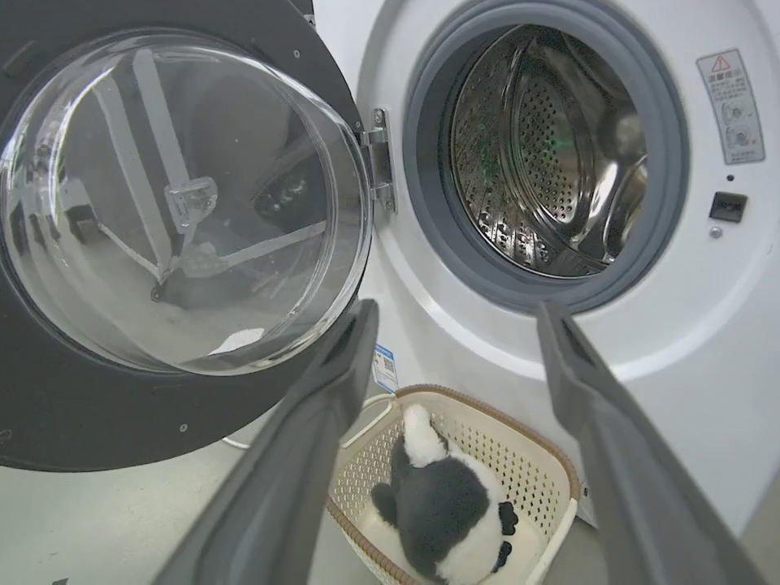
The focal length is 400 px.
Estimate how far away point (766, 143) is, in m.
0.274
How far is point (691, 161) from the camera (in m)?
0.312
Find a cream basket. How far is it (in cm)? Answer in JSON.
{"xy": [534, 470], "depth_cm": 53.4}
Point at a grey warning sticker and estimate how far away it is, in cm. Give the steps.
Position in the image: (721, 67)
Endpoints: (718, 53), (749, 162)
Span in the image = sqrt((749 - 718)**2 + (162 - 53)**2) = 113 px
Actual span ~ 8.0 cm
Depth = focal length * actual span / span in the image = 400 * 8.0 / 113 = 28.3 cm
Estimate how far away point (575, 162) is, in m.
0.742
